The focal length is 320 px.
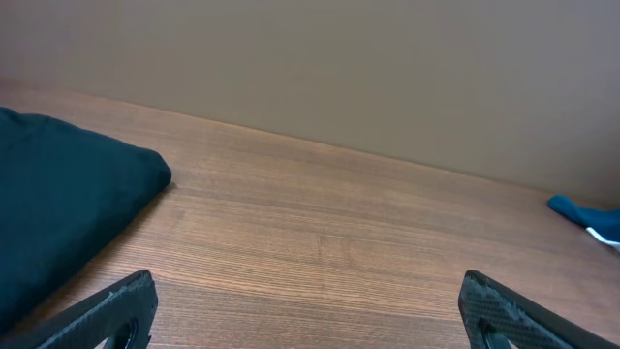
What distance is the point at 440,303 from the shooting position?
0.338 metres

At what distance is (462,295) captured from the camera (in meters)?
0.094

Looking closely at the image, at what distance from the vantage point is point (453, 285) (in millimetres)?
369

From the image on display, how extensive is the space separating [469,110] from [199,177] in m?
0.496

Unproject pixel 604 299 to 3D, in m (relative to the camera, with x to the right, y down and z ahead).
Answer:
(0.399, 0.167, 0.423)

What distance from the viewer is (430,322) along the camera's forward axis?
1.032 ft

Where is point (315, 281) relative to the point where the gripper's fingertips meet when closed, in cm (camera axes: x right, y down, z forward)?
(0.6, 7.5, 22.8)

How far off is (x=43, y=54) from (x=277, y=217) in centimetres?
49.1

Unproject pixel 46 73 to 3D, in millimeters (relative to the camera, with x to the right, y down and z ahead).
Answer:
(-451, -175, 532)

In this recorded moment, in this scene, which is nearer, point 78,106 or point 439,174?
point 78,106

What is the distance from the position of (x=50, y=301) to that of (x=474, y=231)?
1.694 ft

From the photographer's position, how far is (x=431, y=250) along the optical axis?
1.369 ft

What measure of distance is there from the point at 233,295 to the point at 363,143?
41.8 centimetres

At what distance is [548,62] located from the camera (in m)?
0.545

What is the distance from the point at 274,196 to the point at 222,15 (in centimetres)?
29.9

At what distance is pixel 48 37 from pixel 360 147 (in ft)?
1.848

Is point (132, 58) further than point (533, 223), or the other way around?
point (533, 223)

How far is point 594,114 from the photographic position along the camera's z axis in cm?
60.2

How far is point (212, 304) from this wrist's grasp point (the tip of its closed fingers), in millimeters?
211

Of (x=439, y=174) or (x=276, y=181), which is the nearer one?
(x=276, y=181)

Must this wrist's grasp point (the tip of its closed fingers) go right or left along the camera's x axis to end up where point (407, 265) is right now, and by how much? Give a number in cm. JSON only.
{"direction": "right", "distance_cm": 11.8}

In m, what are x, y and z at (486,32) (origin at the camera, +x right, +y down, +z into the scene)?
(0.291, -0.237, 0.515)

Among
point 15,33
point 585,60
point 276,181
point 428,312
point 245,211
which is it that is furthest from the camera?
point 585,60

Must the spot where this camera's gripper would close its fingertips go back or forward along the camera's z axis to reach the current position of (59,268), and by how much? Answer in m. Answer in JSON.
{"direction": "forward", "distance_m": 0.142}

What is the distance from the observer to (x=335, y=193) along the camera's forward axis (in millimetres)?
479

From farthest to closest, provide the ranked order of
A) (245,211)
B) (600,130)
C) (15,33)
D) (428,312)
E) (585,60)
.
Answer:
1. (600,130)
2. (585,60)
3. (15,33)
4. (245,211)
5. (428,312)

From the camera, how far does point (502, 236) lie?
0.493m
